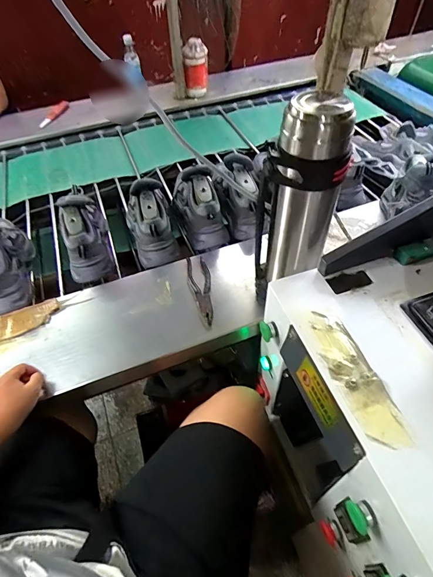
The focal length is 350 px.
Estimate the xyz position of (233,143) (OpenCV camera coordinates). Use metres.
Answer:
(0.079, -0.657, 1.608)

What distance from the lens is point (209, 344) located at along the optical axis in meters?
0.738

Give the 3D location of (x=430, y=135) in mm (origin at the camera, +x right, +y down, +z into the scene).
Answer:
(716, -512, 1185)

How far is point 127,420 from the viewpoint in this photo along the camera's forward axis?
1393mm

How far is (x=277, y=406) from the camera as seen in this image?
0.845 m

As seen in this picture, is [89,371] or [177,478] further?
[89,371]

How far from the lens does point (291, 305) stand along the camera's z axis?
1.942ft

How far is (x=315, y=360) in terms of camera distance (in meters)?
0.525

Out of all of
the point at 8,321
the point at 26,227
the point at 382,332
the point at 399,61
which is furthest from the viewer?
the point at 399,61

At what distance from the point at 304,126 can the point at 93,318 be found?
0.564 meters

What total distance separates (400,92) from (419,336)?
1534 millimetres

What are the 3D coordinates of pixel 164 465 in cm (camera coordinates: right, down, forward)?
(-9.0, 30.9, 61.5)

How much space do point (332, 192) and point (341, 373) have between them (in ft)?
0.940

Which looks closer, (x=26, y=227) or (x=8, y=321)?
(x=8, y=321)

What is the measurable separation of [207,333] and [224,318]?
52mm

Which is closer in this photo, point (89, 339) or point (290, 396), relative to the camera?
point (89, 339)

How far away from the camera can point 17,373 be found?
25.00 inches

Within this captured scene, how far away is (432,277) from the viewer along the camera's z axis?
617 mm

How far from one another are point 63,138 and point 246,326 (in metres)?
1.118

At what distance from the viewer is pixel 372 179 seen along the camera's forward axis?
115.6 cm

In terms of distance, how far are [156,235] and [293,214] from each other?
37.1 centimetres

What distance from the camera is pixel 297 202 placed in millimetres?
589

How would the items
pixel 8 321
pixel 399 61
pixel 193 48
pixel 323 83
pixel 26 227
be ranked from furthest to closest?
pixel 399 61
pixel 193 48
pixel 26 227
pixel 8 321
pixel 323 83
